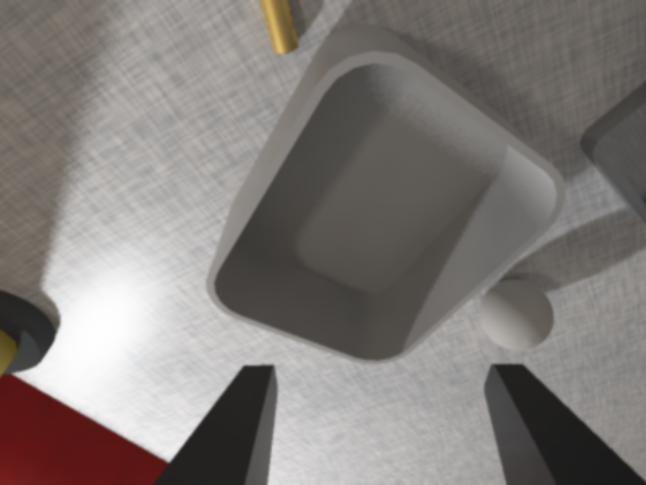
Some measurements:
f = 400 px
How far does the hand need to go straight ahead to be even with the bin located at (378, 204)? [metres]

That'd be 0.185 meters.

Tell me which way, left or right, the TCP should go for the point at (421, 104).

Right!

With 0.3 meters more along my pointing direction, would I still be short of the ball? Answer yes or no.

No.

How much lateral travel brings the tool tip in line with the ball? [metres]

Just about 0.120 meters to the right.

Fingertips: closer than 0.18 meters to the point at (551, 262)? Answer yes or no.

No.

